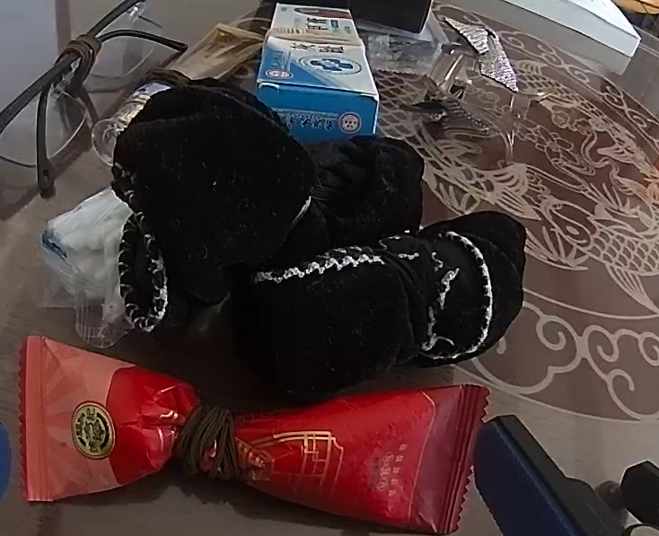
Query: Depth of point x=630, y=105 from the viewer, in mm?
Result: Around 420 millimeters
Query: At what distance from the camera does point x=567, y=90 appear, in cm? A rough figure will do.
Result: Around 40 centimeters
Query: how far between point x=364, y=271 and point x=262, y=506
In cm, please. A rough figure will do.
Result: Around 8 centimeters
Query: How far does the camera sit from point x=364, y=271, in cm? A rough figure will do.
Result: Around 17 centimeters
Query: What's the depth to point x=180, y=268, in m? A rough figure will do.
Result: Around 0.14 meters
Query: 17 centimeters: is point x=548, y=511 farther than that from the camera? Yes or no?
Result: No
